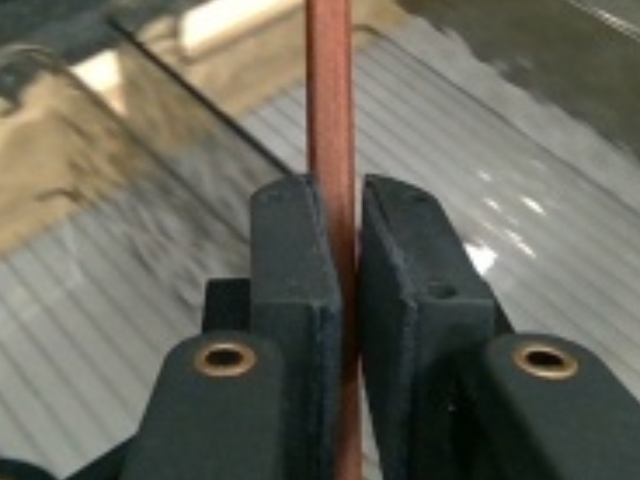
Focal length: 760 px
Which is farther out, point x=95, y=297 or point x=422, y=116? Point x=422, y=116
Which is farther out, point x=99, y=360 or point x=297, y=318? Point x=99, y=360
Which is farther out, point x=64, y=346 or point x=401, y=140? Point x=401, y=140
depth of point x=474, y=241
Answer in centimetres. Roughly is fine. 31 centimeters
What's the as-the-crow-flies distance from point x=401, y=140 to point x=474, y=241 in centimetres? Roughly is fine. 6 centimeters
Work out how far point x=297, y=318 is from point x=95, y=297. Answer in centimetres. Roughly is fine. 22 centimeters
